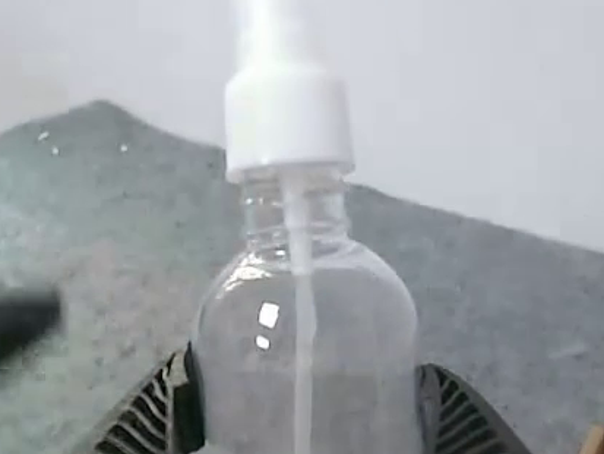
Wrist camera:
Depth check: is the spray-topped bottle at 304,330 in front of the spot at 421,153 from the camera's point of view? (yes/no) Yes.
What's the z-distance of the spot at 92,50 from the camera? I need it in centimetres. Around 70.0 centimetres.
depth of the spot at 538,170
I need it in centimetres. It's 44.7 centimetres away.
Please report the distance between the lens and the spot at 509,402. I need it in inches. It's about 13.0 inches away.
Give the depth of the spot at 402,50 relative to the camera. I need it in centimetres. Close to 47.4 centimetres.
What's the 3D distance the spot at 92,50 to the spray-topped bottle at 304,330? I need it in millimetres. roughly 653 millimetres
